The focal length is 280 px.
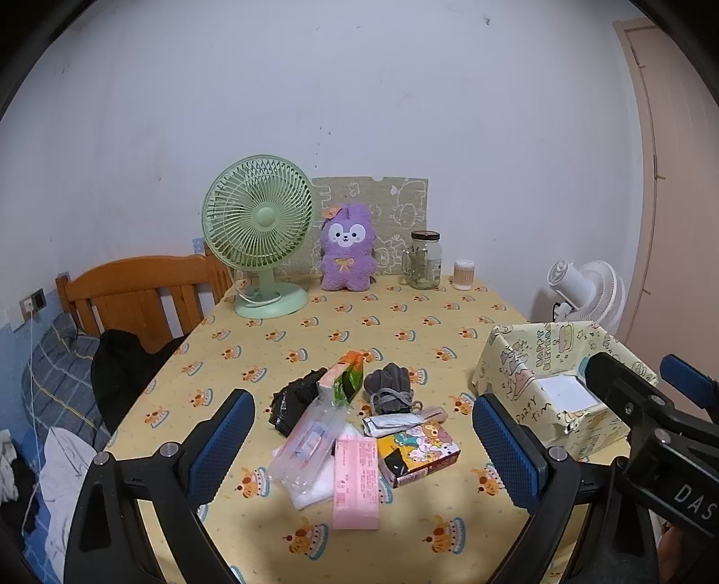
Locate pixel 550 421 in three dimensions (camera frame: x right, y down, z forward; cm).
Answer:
(15.3, 8.7, 17.5)

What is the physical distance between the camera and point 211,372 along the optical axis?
0.382m

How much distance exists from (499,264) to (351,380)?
691 mm

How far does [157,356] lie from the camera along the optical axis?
76.4cm

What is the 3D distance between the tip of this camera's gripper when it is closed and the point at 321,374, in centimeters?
20.7

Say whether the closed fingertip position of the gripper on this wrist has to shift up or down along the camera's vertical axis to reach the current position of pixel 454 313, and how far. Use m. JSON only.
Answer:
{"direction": "up", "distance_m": 0.036}

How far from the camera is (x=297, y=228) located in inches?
19.89

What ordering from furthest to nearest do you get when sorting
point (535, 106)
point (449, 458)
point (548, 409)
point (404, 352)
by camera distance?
point (535, 106) > point (404, 352) > point (449, 458) > point (548, 409)

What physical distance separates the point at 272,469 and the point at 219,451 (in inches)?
6.24

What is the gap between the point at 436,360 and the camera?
16.28 inches

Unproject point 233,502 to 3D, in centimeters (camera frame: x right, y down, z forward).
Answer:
(-12.3, 17.9, 19.7)

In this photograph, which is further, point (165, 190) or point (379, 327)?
point (165, 190)

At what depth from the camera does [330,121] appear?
0.596 m

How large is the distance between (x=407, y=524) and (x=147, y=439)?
316 millimetres

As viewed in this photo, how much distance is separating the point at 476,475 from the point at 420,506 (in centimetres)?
6.8

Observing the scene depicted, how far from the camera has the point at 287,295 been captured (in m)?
0.611

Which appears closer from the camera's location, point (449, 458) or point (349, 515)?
point (349, 515)

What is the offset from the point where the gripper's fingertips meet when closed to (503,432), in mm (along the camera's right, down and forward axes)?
(49, 6, -49)

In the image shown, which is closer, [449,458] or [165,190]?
[449,458]

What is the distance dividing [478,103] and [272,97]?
577 millimetres

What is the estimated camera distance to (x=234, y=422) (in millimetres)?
88

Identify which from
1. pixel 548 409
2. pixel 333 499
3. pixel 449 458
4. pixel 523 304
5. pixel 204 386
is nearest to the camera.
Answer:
pixel 548 409

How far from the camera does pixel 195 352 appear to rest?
428 mm

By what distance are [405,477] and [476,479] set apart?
7.6 centimetres

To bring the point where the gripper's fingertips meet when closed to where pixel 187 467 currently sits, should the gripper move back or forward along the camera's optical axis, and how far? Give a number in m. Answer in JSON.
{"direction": "back", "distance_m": 0.072}

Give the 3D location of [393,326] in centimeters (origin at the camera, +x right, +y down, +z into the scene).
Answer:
(5.8, 2.3, 51.5)

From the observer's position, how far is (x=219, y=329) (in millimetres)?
509
